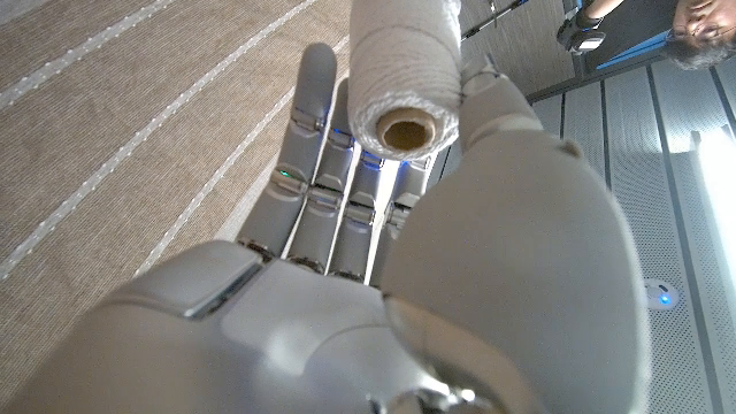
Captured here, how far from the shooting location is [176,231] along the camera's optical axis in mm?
385

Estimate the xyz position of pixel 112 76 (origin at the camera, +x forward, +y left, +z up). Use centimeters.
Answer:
(35.9, 35.4, 17.8)

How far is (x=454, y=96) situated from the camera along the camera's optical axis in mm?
92

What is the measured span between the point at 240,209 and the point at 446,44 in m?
0.44

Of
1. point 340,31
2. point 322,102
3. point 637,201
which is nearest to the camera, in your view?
point 322,102

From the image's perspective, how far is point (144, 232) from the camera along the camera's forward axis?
0.36 m

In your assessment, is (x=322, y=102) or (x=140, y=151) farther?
(x=140, y=151)

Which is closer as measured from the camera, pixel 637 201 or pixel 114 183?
pixel 114 183

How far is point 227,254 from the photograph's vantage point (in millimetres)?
69

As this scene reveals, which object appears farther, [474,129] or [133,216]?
[133,216]

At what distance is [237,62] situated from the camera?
1.581 ft

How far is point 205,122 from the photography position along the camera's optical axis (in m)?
0.43

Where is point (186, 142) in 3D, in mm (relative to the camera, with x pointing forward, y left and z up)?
(407, 281, 105)

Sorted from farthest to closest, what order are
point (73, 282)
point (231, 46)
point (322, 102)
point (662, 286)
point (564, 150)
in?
point (662, 286) → point (231, 46) → point (73, 282) → point (322, 102) → point (564, 150)

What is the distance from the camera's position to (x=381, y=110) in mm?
93

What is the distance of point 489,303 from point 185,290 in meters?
0.07

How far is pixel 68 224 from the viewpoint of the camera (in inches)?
12.27

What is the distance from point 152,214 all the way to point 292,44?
42.3 centimetres

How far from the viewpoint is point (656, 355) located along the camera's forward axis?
74.5 cm

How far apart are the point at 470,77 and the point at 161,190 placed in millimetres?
442

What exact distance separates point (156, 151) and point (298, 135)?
0.39 m

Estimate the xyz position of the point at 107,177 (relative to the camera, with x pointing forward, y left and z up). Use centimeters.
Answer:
(33.9, 34.0, 4.4)

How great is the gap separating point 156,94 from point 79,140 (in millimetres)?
116
